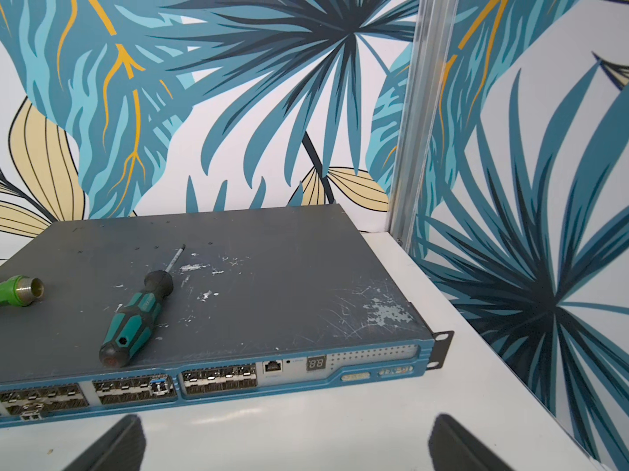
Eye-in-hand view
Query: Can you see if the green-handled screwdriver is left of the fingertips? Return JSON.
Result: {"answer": true}
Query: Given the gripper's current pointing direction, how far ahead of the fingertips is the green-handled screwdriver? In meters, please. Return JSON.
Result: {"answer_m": 0.111}
